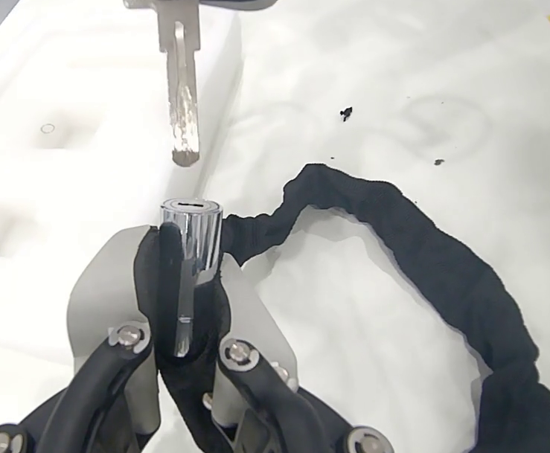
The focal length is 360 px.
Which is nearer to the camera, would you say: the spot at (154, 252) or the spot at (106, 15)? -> spot at (154, 252)
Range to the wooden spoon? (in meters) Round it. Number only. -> not in view
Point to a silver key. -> (181, 95)
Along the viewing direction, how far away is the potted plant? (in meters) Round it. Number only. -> not in frame
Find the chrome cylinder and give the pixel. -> (191, 229)
